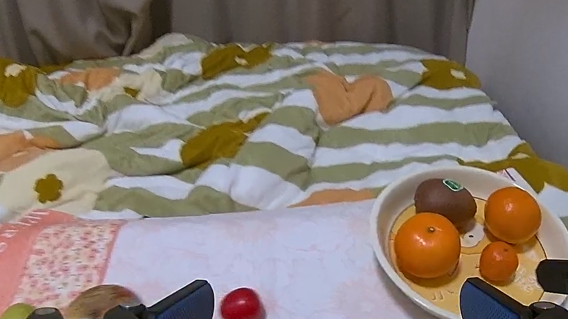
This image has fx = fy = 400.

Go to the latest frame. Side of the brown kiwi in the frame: right.
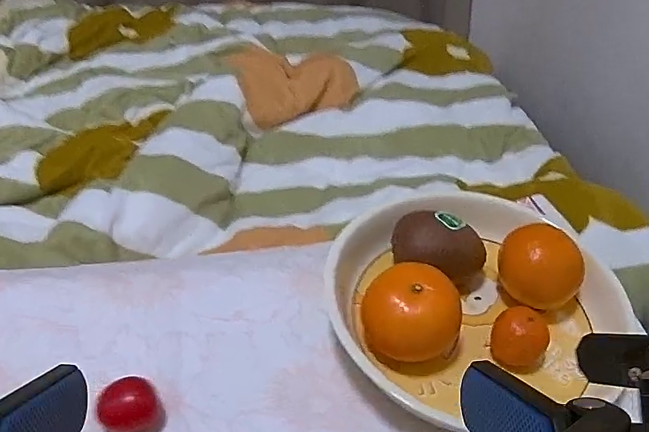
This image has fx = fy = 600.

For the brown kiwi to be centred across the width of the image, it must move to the left.
